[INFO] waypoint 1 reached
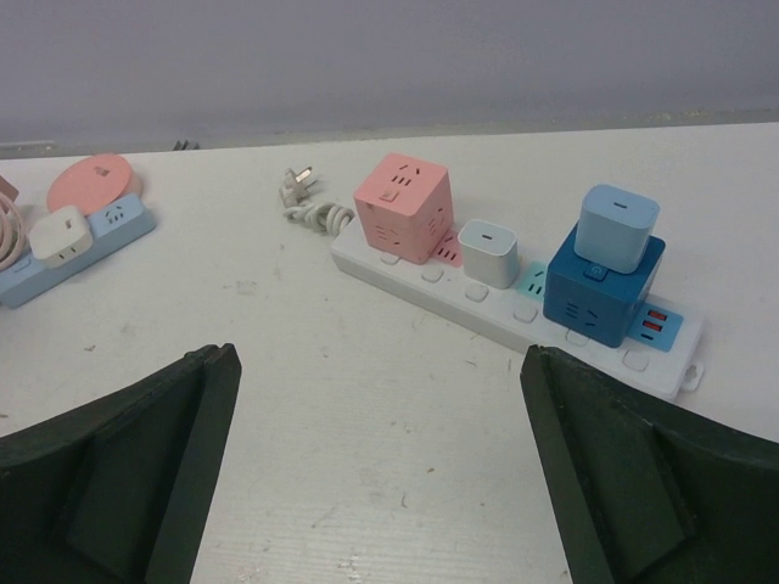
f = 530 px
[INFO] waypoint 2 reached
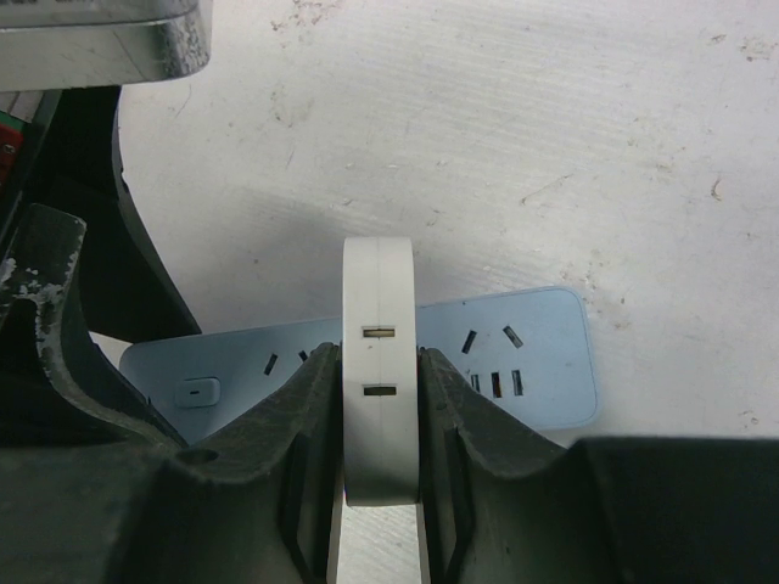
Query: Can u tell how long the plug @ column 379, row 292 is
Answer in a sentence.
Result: The maximum extent of the plug @ column 379, row 292 is roughly 6.2 centimeters.
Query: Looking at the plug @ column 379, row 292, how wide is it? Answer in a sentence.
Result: For the plug @ column 379, row 292, the width is 1.7 centimeters.
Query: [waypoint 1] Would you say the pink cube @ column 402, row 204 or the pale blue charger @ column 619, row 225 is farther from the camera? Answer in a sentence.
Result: Depth comparison of the pink cube @ column 402, row 204 and the pale blue charger @ column 619, row 225: the farther is the pink cube.
